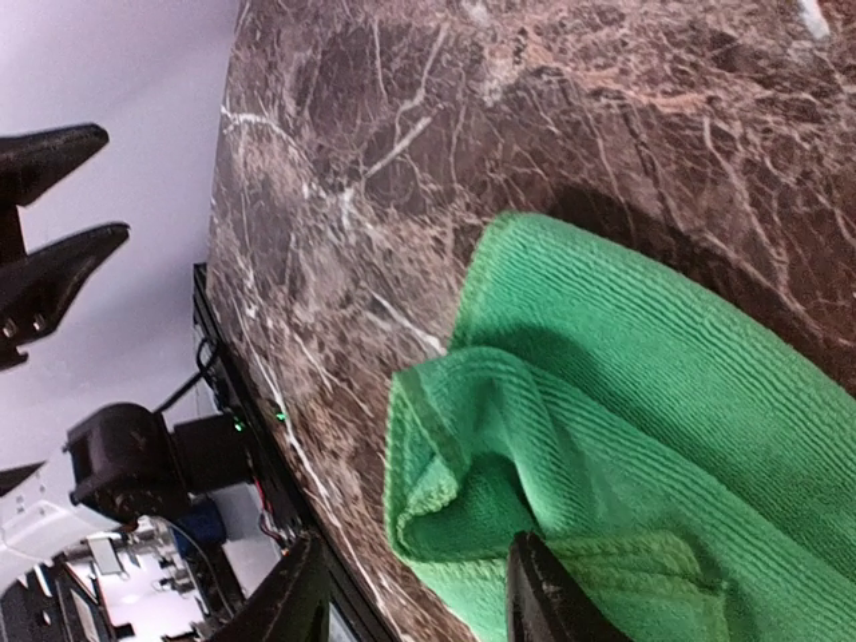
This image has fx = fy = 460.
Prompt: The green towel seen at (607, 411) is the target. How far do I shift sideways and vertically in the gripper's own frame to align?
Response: 4.3 cm to the right; 2.7 cm up

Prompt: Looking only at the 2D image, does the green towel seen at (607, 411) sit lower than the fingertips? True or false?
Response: False

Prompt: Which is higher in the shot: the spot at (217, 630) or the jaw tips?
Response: The jaw tips

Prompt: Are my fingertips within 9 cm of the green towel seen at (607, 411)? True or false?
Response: True

